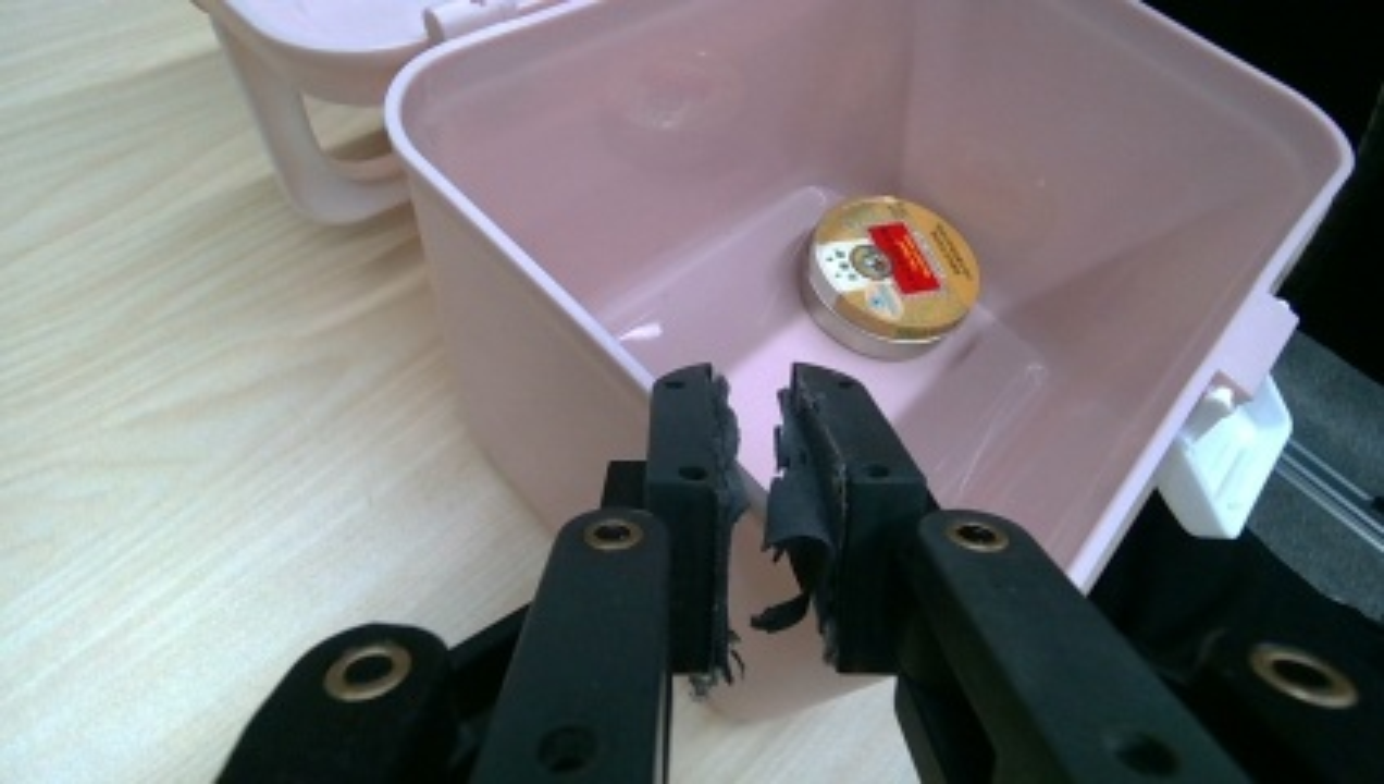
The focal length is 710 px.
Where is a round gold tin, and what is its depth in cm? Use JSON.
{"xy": [892, 282], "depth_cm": 28.0}
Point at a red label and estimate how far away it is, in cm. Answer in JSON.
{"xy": [892, 236], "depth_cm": 29.2}
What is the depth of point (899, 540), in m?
0.077
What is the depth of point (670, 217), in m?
0.271
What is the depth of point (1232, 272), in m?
0.218
